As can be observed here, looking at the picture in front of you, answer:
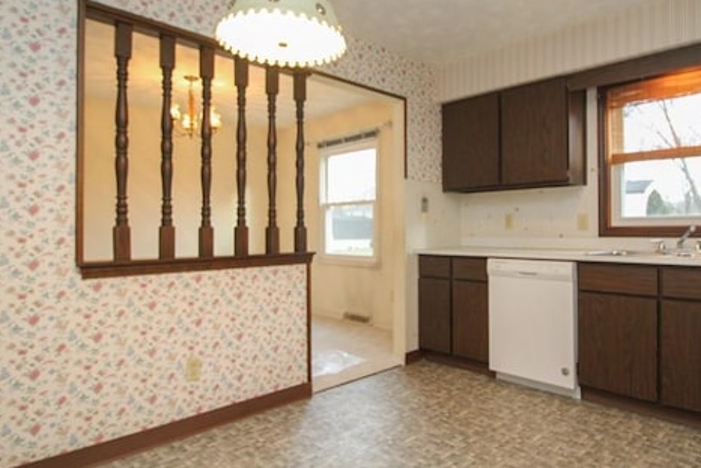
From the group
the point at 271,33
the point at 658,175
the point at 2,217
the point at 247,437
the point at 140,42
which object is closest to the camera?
the point at 271,33

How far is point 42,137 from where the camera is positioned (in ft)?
6.97

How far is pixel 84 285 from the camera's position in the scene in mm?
2222

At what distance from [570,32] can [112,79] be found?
393 centimetres

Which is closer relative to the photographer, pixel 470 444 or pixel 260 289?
pixel 470 444

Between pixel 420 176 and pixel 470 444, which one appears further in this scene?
pixel 420 176

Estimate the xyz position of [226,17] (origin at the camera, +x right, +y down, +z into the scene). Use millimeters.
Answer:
(-351, -626, 1361)

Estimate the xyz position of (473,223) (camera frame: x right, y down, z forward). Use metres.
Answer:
(1.13, -0.10, 4.03)

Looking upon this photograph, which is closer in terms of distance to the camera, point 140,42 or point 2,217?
point 2,217

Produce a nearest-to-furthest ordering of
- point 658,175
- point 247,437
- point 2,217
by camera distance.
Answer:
point 2,217, point 247,437, point 658,175

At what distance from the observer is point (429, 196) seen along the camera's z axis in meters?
3.86

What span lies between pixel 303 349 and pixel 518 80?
2.50 m

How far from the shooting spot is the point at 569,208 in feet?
10.9

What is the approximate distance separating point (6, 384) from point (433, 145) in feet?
10.4

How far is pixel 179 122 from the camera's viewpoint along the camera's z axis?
442cm

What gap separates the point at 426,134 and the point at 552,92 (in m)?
1.08

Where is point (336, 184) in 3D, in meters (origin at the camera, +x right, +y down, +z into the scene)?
(-0.15, -0.60, 5.50)

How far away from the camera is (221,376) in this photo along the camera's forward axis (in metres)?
2.64

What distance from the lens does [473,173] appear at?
3.66 meters

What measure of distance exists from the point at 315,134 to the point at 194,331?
11.9ft

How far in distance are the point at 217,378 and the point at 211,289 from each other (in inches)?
19.8

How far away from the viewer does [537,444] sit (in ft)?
7.02

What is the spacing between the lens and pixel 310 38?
1490 millimetres
